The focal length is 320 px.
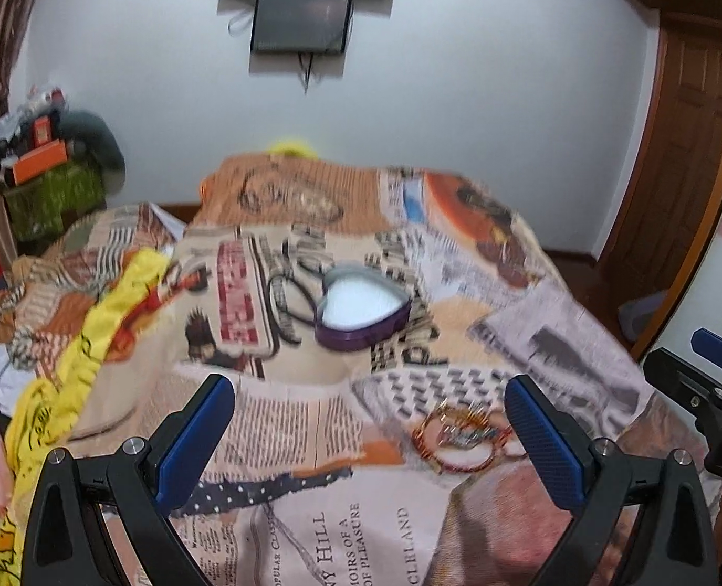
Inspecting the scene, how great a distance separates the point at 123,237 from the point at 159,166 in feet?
2.412

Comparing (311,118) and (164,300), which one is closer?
(164,300)

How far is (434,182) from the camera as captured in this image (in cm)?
81.9

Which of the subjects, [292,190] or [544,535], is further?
[292,190]

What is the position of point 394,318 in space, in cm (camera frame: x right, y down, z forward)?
(3.4, 2.6, 32.6)

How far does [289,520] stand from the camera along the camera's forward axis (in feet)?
0.498

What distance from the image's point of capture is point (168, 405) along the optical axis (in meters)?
0.222

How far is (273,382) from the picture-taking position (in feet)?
0.896

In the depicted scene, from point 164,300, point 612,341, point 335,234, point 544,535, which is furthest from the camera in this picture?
point 335,234

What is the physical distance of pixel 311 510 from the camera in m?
0.156

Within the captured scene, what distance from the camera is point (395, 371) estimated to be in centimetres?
26.9

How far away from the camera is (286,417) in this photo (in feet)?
0.793

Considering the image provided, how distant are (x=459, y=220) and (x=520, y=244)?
0.156 m

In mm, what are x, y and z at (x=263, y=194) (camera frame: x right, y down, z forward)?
(-200, -200, 615)

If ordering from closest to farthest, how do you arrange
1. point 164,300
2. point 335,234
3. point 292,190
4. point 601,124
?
point 164,300 → point 335,234 → point 292,190 → point 601,124

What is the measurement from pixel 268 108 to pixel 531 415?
1.505 m

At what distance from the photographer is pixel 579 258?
194.9 cm

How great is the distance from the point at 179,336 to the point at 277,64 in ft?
4.354

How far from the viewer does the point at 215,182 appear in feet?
2.045

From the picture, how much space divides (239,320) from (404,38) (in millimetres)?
1418

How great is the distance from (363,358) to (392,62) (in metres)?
1.382

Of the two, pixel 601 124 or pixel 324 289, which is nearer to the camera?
pixel 324 289

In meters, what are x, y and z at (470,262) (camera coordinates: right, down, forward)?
(0.187, -0.053, 0.528)
